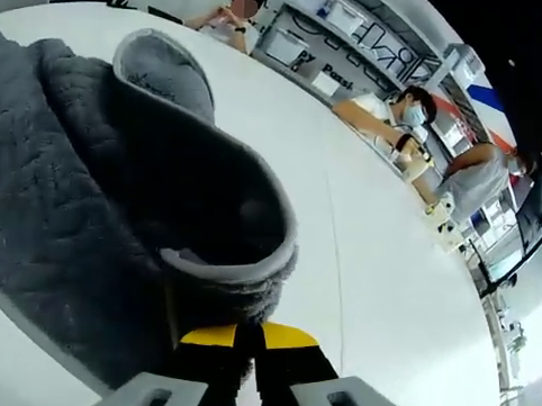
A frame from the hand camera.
Let me know the depth of the spot at x=269, y=134. No need to be exact.
Approx. 14 inches.
What distance is the spot at x=261, y=84 from the camera at? No need to be exact.
Approx. 23 inches.
How much is the distance from the spot at x=241, y=162 to the spot at x=360, y=249? No need to be exact.
Approx. 9 inches.
How far into the scene is the spot at x=360, y=249, counting from the camera? No need to be exact.
Approx. 11 inches.
